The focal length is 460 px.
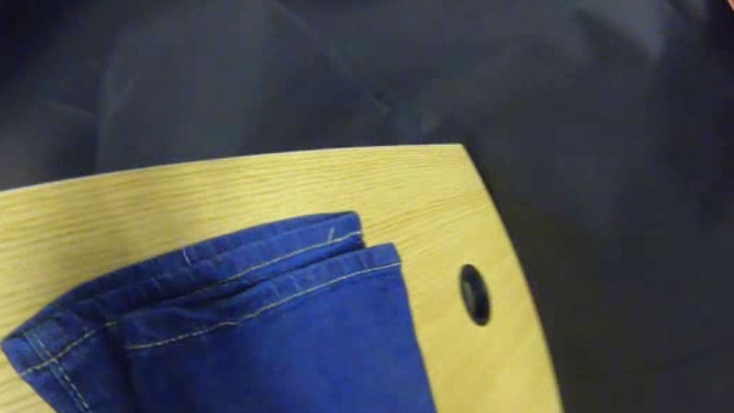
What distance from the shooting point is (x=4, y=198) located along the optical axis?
0.123m

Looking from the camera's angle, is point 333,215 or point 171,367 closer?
point 171,367

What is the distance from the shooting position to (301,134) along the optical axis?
0.529m

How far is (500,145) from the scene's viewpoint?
1.574 ft

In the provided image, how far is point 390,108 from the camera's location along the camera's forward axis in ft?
1.639

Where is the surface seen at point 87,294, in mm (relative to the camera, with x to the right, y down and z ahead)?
(-95, 33, 129)

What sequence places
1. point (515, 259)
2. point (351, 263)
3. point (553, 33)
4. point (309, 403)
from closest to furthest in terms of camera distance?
point (309, 403), point (351, 263), point (553, 33), point (515, 259)

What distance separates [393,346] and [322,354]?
2.22 inches

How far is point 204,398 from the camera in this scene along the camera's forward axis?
14.2 centimetres

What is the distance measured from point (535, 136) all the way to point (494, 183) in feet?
0.258

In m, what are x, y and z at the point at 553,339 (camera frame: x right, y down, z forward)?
(0.229, 0.157, 0.476)

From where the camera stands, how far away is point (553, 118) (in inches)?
17.19

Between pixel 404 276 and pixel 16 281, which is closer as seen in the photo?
pixel 16 281

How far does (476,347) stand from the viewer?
0.330 metres

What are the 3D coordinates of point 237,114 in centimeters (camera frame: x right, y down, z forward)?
(-14.7, -12.8, 51.5)

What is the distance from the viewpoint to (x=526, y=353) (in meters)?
0.411

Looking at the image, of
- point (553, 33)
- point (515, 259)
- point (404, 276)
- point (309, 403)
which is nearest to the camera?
point (309, 403)

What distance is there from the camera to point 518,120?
18.04 inches

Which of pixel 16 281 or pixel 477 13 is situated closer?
pixel 16 281

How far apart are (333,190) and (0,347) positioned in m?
0.207

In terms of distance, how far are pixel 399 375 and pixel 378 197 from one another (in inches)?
5.36

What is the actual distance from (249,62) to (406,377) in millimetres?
415

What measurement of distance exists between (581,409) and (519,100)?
15.47 inches
